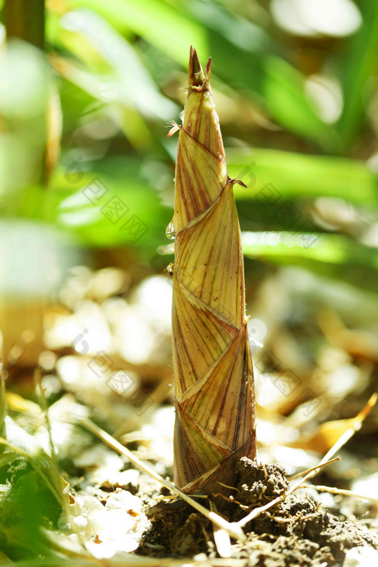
Query: Given the brown striped sheath at pixel 208,306 and point 13,284, return the one farther from the camera.
Result: point 13,284
Query: Quick one: depth of point 228,409 in cm? No need to be exact. Leave out the unit.
Result: 24
Query: So how far away from us is point 195,206 in this picture in cm? No need to be exact. Leave out the unit.
Result: 23
Query: Please report the distance between the lens and point 233,344. (in cm) No need to be exact. Leave out the unit.
Result: 24
